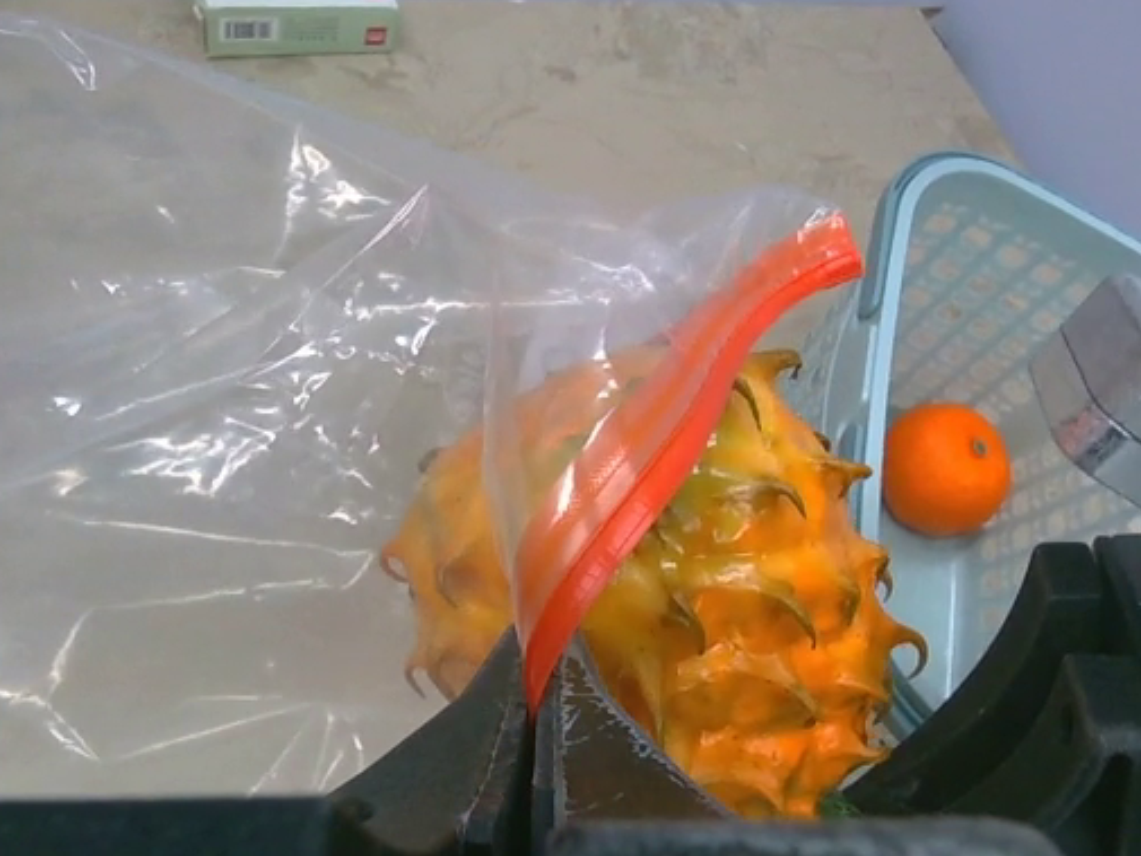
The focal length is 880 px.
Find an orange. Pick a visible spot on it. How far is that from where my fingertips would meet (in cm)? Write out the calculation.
Where the fingertips would meet: at (543, 641), depth ~ 14.8 cm
Orange: at (945, 464), depth ~ 48.1 cm
Forward = object depth - fingertip depth = 48.1 - 14.8 = 33.3 cm
Right of the fingertips ~ 20.2 cm
Down from the fingertips ~ -4.1 cm
Distance = sqrt(forward**2 + right**2 + down**2) = sqrt(33.3**2 + 20.2**2 + (-4.1)**2) = 39.2 cm
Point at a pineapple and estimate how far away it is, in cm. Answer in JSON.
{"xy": [744, 638], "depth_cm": 15.5}
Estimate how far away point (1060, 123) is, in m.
0.750
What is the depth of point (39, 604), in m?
0.354
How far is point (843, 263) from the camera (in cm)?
14.9
